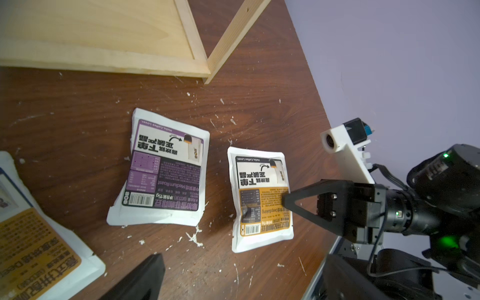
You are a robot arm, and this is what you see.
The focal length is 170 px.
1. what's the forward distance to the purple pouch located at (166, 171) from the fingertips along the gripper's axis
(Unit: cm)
10.2
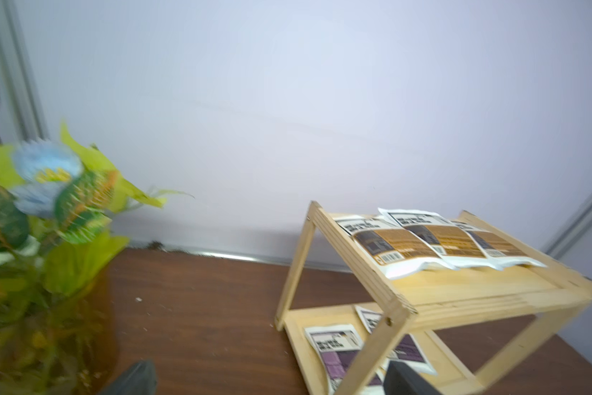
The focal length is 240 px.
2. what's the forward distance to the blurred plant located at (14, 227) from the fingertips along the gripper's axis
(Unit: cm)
11.0
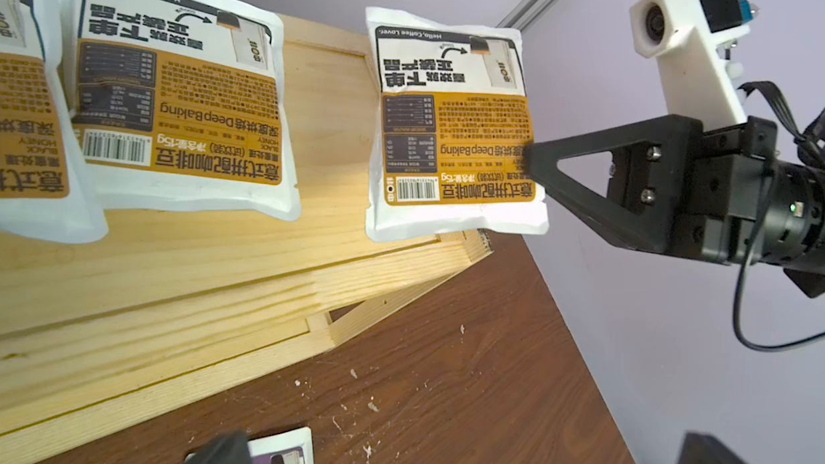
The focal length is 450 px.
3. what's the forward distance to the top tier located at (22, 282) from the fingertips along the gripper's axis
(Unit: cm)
5.8
